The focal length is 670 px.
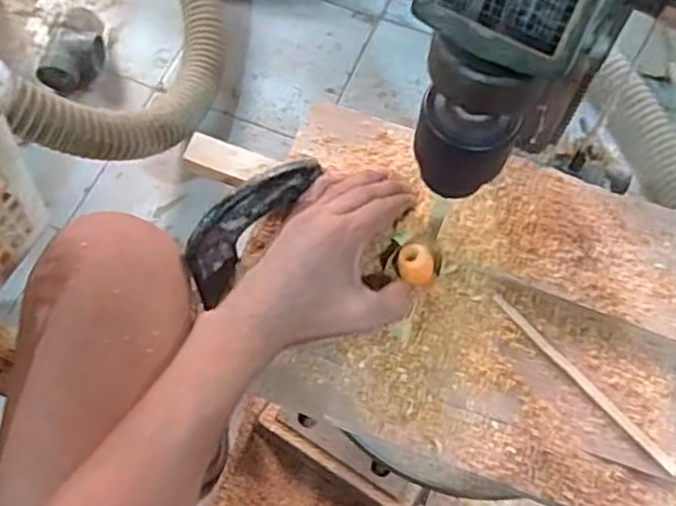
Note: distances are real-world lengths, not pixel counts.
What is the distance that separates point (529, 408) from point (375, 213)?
16.8 centimetres

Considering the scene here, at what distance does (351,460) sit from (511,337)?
1.449ft

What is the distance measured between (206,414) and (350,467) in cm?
50.3

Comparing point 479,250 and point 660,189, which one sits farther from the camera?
point 660,189

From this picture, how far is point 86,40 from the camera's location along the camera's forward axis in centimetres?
109.6

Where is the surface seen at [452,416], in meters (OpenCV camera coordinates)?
(0.077, 0.110, 0.450)

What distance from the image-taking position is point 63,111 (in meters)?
0.867

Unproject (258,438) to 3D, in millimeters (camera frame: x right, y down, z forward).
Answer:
(-107, 251, 903)

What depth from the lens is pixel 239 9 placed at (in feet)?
3.925

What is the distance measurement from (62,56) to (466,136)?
0.951 m

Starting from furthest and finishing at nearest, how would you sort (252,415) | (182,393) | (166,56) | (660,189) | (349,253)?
(166,56) → (660,189) → (252,415) → (349,253) → (182,393)

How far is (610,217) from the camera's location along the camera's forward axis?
514mm

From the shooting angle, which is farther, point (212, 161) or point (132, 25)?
point (132, 25)

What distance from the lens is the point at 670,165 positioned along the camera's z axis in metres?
1.009

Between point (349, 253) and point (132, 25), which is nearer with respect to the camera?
point (349, 253)

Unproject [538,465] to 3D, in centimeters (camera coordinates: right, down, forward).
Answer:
(13.1, 14.0, 43.9)

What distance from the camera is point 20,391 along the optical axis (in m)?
0.404

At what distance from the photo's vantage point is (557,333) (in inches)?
18.70

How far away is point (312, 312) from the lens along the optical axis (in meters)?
0.422

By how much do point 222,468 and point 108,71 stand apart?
69.5cm

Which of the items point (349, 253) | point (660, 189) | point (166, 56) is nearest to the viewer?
point (349, 253)

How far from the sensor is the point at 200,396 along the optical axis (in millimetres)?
387

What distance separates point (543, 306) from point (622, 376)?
0.070m
